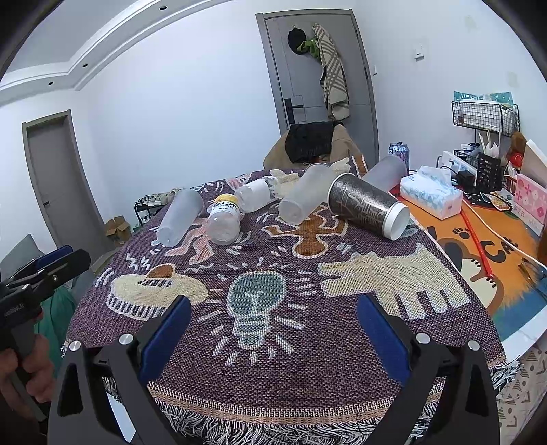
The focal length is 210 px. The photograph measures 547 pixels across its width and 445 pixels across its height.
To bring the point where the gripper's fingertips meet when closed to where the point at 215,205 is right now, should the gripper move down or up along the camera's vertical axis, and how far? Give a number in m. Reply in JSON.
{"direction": "up", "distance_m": 0.096}

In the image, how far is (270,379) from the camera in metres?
0.17

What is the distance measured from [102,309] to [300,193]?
44.7 cm

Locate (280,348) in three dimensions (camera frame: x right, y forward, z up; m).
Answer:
(0.007, 0.197, -0.119)

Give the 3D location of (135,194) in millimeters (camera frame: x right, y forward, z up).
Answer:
(-1649, 2098, 468)

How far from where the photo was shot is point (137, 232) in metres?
0.48

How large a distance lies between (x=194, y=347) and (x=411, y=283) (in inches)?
11.06

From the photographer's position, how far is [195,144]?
181.3 cm

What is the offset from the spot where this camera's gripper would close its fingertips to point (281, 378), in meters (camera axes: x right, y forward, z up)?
(0.007, 0.037, -0.101)

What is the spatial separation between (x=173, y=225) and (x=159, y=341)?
1.288 ft

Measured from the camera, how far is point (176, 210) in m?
0.46

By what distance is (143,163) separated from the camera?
189.9cm

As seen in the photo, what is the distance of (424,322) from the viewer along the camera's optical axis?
17.4cm

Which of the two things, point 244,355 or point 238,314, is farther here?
point 238,314

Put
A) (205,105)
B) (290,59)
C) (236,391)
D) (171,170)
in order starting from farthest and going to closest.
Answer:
(171,170) → (205,105) → (290,59) → (236,391)

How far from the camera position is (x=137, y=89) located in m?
1.46

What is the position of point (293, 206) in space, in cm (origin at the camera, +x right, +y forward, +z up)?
(3.8, 39.0, 5.2)

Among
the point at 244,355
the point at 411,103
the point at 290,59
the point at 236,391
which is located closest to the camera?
the point at 236,391

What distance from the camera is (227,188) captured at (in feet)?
2.24

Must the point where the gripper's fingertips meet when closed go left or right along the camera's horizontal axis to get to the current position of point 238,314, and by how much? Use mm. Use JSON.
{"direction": "left", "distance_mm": 45}

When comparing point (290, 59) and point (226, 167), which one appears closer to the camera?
point (290, 59)

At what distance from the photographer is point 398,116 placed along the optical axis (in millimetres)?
1165

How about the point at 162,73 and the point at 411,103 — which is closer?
the point at 411,103

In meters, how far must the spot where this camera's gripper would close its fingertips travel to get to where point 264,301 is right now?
0.14

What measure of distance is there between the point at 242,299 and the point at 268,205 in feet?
0.99

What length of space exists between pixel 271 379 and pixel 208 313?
12.6 centimetres

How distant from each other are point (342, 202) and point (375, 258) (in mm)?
121
